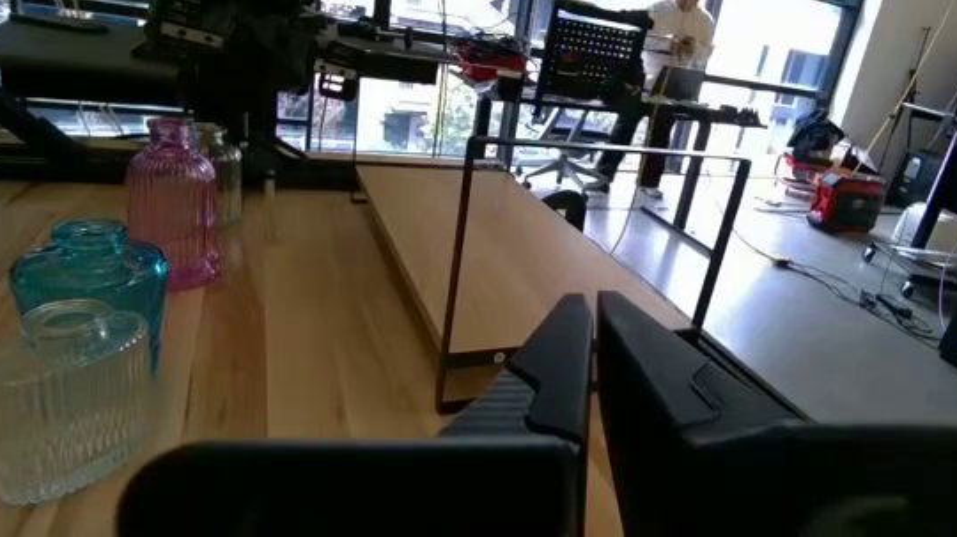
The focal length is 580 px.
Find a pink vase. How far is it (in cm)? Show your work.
Pixel: (169, 179)
Edge pixels: (167, 118), (176, 290)
Size in the image = √((176 - 167)² + (290 - 118)²) = 172 px
Physical size ≈ 13.1 cm
Depth = focal length · physical size / size in the image = 580 · 13.1 / 172 = 44.2 cm
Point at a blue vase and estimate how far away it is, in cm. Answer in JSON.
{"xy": [107, 268], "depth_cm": 30.9}
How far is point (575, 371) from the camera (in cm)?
7.2
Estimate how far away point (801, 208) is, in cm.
445.6
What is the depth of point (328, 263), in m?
0.54
